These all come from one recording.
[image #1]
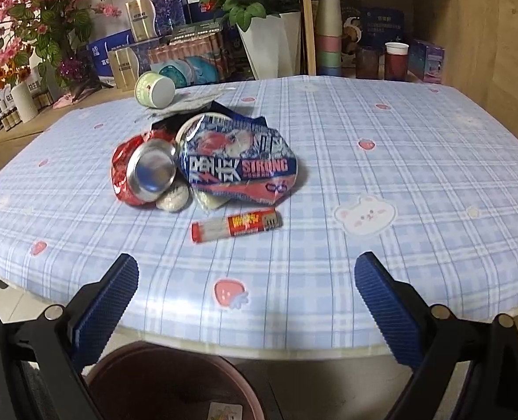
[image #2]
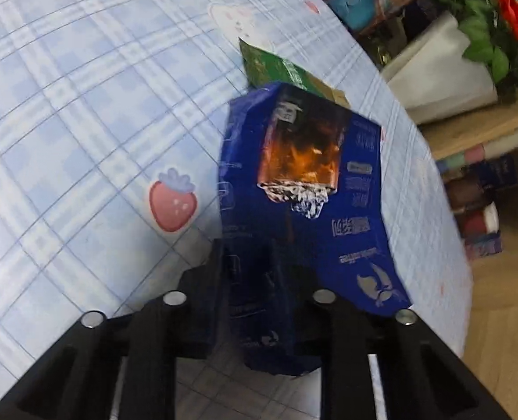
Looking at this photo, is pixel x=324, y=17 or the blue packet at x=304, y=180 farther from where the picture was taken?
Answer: Pixel x=324, y=17
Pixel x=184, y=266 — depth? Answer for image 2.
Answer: 0.122 meters
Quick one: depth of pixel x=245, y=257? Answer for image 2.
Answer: 0.122 meters
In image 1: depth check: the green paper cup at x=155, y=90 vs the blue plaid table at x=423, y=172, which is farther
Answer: The green paper cup
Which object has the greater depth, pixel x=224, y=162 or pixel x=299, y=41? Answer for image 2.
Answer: Pixel x=299, y=41
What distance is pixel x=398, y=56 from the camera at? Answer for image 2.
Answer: 0.375 meters
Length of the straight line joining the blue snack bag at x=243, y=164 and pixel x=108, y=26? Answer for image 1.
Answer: 1.125 meters
